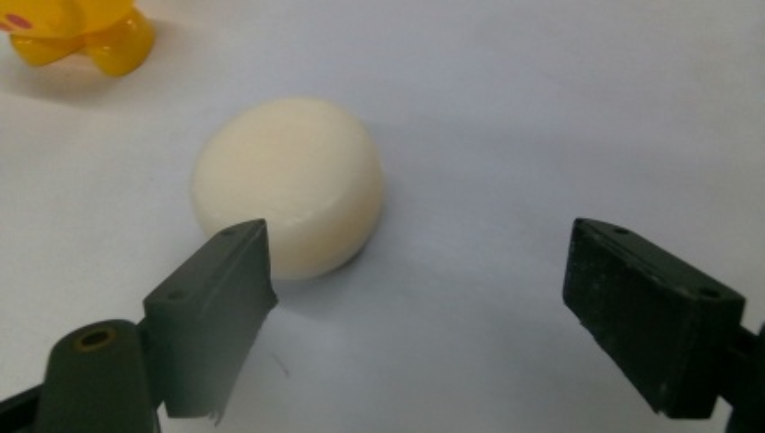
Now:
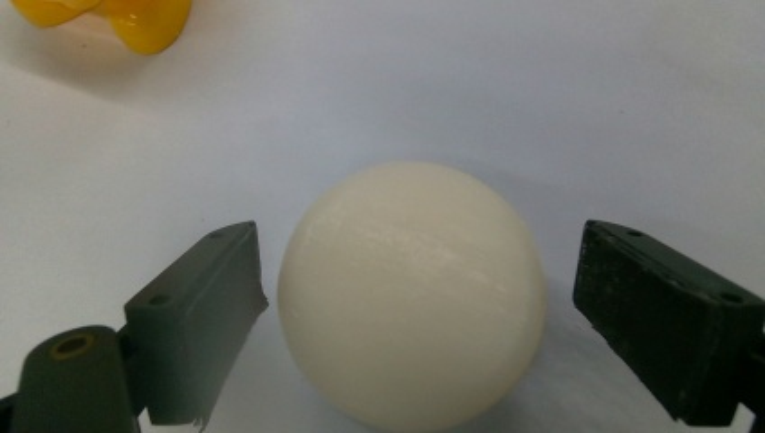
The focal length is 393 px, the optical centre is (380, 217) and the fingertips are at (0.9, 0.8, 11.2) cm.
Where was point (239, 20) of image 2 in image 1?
[189, 49]
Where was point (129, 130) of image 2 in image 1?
[97, 127]
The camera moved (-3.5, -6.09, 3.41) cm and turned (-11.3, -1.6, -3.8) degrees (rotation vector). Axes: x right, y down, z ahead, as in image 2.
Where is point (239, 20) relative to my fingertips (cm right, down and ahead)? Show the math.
Match in image 1: (189, 49)
Lens distortion: small
With the camera's turn undone = (189, 49) rotated by (11.3, 1.6, 3.8) degrees = (196, -63)
Parallax in y = -63 - 20 = -83 px
Pixels from centre = -63 - 217 = -280 px
Depth = (focal length × move down - pixels from centre × move ahead) / parallax = (393 × (-6.09) - (-280) × 3.41) / (-83) = (-2393.37 - (-954.8)) / (-83) = -1438.57 / (-83) = 17.3 cm
Right of the camera ≈ -6.3 cm
Down from the camera ≈ -8.8 cm
From the fingertips = (right, down, depth) - fingertips = (-6.3, -8.8, 17.3) - (0.9, 0.8, 11.2) = (-7.2, -9.6, 6.1) cm
Would the fingertips close on that exact spot? no
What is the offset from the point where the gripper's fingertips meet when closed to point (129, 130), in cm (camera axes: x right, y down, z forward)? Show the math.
Match in image 1: (97, 127)
Lens distortion: small
With the camera's turn undone = (97, 127) rotated by (11.3, 1.6, 3.8) degrees = (103, 23)
Parallax in y = 23 - 130 = -107 px
Pixels from centre = 23 - 217 = -194 px
Depth = (focal length × move down - pixels from centre × move ahead) / parallax = (393 × (-6.09) - (-194) × 3.41) / (-107) = (-2393.37 - (-661.54)) / (-107) = -1731.83 / (-107) = 16.2 cm
Right of the camera ≈ -10.5 cm
Down from the camera ≈ -3.6 cm
From the fingertips = (right, down, depth) - fingertips = (-10.5, -3.6, 16.2) - (0.9, 0.8, 11.2) = (-11.4, -4.4, 5.0) cm
Would the fingertips close on that exact spot? no
